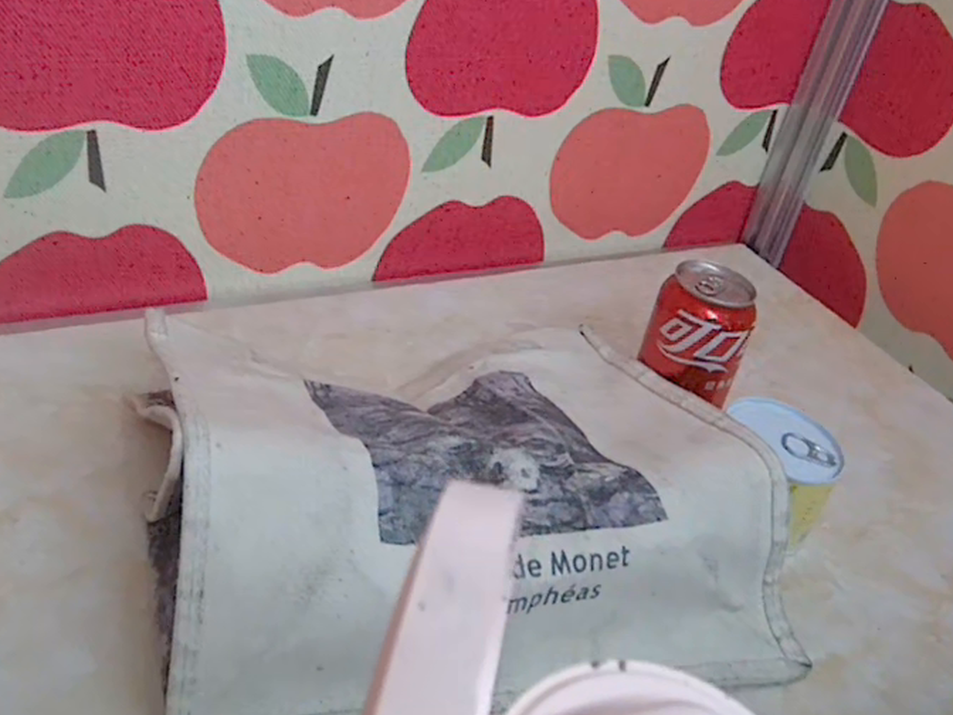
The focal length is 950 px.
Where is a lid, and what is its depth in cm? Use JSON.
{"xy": [787, 430], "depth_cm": 61.8}
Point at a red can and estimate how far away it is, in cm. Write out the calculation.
Location: (702, 317)
Edge pixels: (679, 386), (721, 265)
Apparent size = √((721 − 679)² + (386 − 265)²) = 128 px
True size ≈ 8.2 cm
Depth = focal length × true size ÷ apparent size = 950 × 8.2 ÷ 128 = 60.9 cm
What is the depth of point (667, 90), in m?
0.90
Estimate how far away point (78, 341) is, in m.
0.68
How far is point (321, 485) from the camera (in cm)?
46.0
